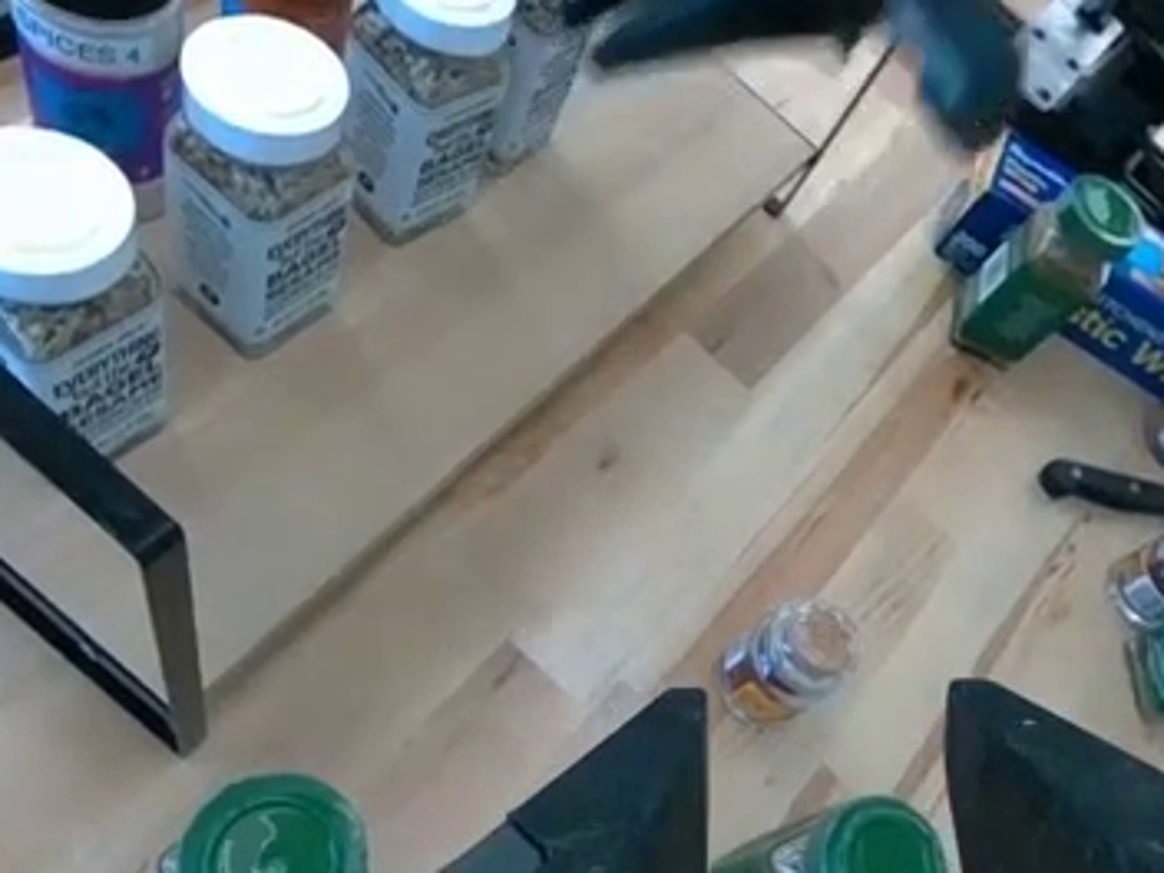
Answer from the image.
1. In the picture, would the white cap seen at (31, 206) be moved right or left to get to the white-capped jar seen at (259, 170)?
right
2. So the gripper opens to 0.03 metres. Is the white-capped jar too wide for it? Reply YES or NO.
YES
